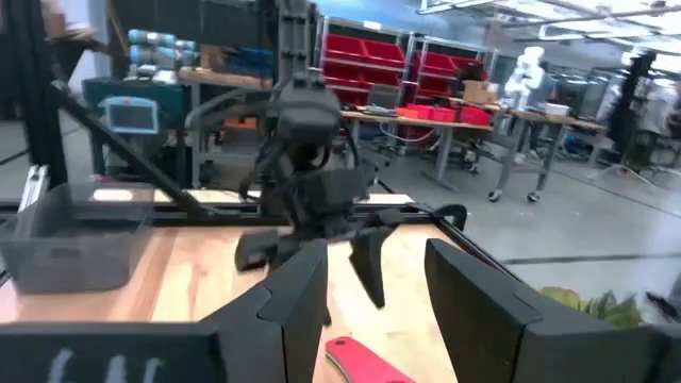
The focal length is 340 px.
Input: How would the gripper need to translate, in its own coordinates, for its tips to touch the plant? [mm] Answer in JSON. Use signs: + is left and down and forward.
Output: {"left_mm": -274, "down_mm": 183, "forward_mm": 187}
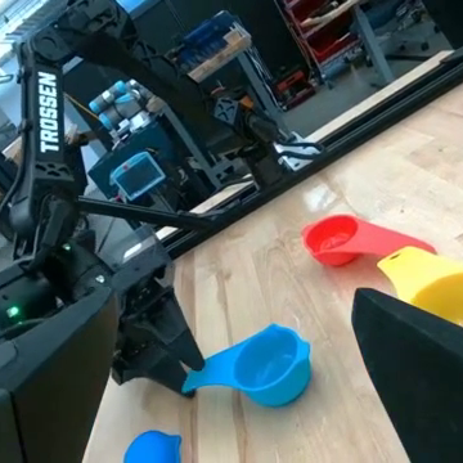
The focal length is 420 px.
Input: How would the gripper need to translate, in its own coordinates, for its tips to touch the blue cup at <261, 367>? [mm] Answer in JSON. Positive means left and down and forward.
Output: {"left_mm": -49, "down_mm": 183, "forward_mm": 205}
